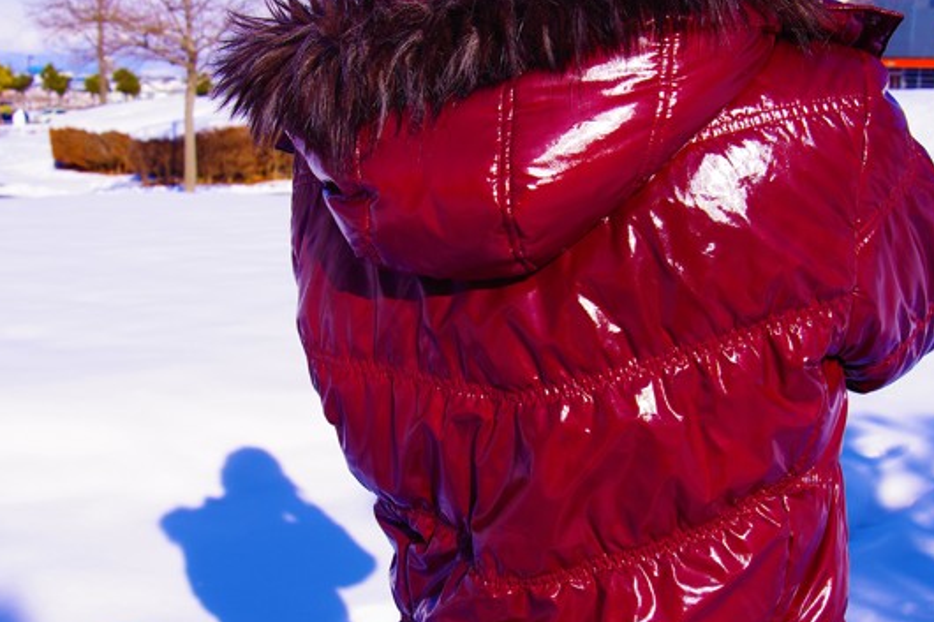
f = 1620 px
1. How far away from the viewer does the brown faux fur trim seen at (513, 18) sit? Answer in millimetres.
1254
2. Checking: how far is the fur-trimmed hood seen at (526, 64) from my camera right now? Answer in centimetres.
125.0
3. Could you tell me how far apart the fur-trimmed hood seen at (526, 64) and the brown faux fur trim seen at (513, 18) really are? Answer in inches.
1.5
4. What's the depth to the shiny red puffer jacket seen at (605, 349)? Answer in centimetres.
133.8
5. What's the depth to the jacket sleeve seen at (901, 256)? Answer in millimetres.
1392
